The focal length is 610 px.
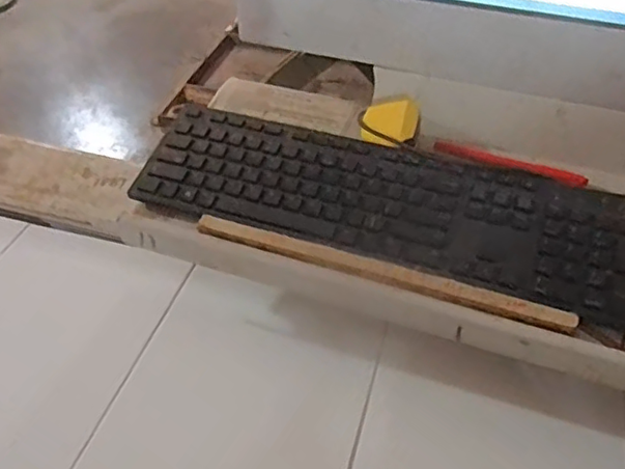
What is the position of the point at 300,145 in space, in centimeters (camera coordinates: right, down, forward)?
(-1.2, -8.4, 58.3)

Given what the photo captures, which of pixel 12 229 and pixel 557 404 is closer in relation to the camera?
pixel 557 404

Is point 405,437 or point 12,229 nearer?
point 405,437

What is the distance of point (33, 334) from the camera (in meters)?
0.562

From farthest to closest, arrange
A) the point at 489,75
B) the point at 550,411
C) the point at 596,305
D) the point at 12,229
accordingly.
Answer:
the point at 12,229 → the point at 489,75 → the point at 550,411 → the point at 596,305

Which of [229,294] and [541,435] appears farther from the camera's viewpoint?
[229,294]

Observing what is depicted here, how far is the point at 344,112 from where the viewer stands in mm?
647

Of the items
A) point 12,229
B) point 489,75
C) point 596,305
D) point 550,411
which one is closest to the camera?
point 596,305

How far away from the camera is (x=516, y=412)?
1.740ft

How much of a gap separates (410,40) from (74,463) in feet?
1.568

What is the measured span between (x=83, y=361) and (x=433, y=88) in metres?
0.422

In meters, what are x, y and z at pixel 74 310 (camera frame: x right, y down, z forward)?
(-0.230, 0.073, 0.585)

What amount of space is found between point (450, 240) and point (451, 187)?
5.7 cm

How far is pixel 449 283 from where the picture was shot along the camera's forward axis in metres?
0.492

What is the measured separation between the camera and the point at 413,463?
509mm

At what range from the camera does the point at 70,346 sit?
0.554m

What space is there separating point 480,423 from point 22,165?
59.0 centimetres

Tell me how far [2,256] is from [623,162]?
62.7 centimetres

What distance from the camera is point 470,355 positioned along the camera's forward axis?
55.6cm

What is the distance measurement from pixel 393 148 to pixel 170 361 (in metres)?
0.285

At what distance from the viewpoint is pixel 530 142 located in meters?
0.601

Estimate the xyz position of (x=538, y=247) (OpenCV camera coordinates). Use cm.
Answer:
(18.3, 1.0, 50.6)

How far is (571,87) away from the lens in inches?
22.21
